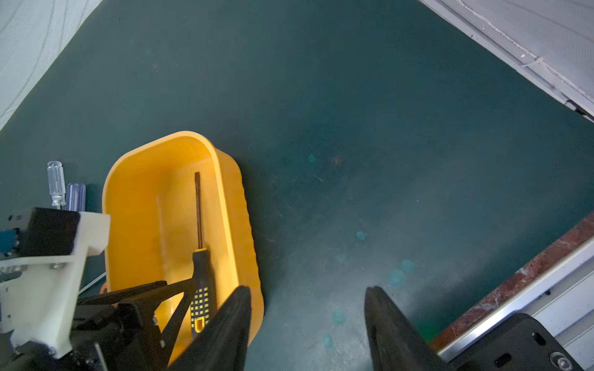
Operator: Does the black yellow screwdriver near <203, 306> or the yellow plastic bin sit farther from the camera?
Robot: the yellow plastic bin
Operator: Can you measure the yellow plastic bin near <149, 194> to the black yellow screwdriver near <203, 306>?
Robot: 16.9 cm
